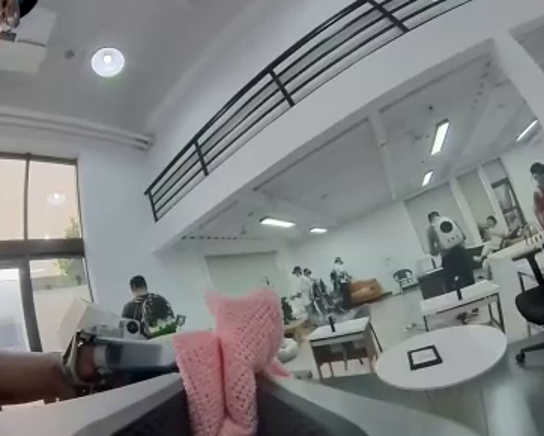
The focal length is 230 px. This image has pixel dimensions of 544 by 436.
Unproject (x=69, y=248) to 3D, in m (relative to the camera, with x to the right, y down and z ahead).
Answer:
(-3.180, 0.387, 2.708)

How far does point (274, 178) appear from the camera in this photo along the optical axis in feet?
11.488

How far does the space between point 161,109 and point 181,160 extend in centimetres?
145.5

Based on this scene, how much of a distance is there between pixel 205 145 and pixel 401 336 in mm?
4463

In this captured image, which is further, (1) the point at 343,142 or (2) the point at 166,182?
(2) the point at 166,182

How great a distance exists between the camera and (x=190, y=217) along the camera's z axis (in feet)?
10.888

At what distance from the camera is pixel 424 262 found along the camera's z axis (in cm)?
598.1

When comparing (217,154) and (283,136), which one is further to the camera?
(217,154)

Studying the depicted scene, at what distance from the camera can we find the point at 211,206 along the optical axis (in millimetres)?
3120

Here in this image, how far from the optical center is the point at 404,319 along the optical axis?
4.088 meters

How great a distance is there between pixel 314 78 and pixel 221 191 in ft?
6.069

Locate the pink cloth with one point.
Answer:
[232,366]

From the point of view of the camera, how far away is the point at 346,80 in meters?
2.313

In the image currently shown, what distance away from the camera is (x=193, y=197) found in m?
3.313

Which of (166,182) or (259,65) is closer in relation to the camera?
(259,65)

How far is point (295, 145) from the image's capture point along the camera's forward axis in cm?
257.3

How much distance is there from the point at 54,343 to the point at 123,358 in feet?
12.266

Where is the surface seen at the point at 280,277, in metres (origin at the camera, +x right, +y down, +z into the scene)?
(0.274, 1.718, 6.552)
